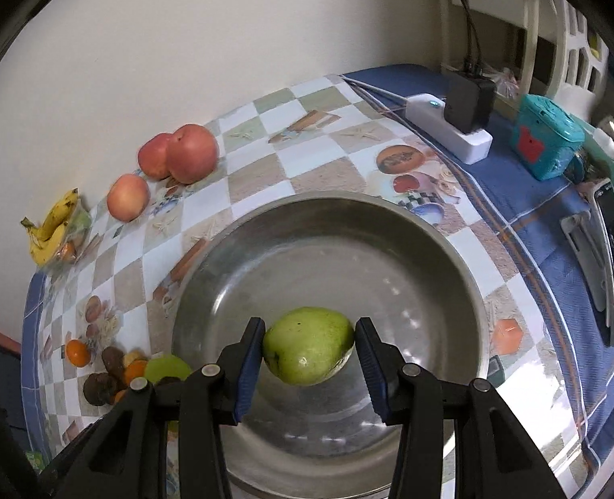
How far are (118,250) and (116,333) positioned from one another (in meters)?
0.12

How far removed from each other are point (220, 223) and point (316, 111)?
8.64 inches

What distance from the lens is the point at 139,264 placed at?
254 mm

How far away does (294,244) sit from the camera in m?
0.21

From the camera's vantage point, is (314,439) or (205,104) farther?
(205,104)

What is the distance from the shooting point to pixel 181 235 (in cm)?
25.3

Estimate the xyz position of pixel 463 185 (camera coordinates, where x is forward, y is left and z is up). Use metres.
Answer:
(0.200, -0.152, 0.064)

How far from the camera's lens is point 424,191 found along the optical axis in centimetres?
20.8

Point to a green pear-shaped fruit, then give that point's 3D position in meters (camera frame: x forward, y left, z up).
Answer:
(309, 350), at (0.097, -0.001, -0.042)

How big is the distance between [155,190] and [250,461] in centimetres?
38.3

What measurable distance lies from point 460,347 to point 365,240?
11.1cm

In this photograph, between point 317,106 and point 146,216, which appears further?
point 317,106

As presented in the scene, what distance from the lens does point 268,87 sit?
0.37 meters

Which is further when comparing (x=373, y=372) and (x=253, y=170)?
(x=253, y=170)

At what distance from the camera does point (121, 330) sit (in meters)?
0.22

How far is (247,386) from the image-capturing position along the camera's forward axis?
0.258 feet

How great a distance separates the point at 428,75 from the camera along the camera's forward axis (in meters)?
0.34

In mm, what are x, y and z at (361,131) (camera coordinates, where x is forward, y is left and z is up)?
(265, -65, 141)

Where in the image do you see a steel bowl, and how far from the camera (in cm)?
[450,266], 14.8 cm
